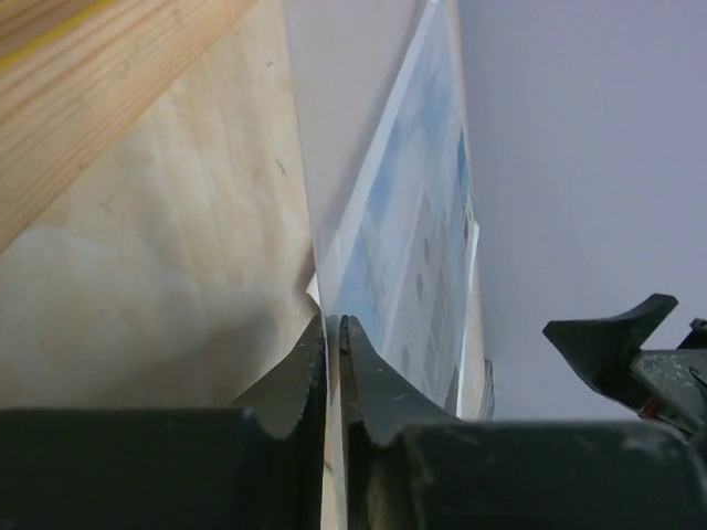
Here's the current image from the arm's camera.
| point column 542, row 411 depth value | 76.5 centimetres. |
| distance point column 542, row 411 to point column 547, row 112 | 45.5 centimetres. |
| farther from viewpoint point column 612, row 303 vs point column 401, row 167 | Point column 612, row 303. |
